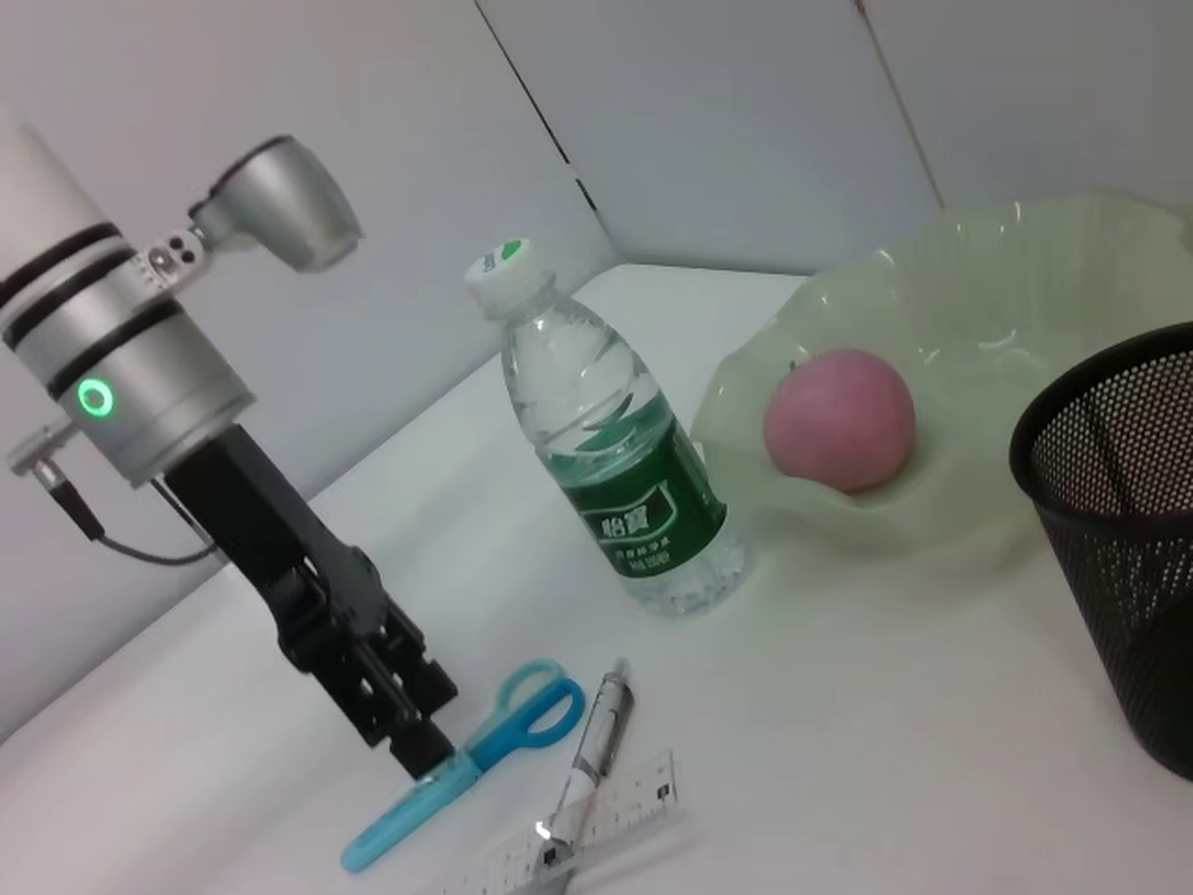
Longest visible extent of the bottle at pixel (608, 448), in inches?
7.2 in.
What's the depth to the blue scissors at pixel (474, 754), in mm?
492 mm.
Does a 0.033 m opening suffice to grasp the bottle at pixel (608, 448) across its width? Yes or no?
No.
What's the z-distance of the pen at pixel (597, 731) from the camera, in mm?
458 mm.
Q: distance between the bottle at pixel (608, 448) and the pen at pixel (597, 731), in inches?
4.5 in.
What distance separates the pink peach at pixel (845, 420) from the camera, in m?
0.481 m.
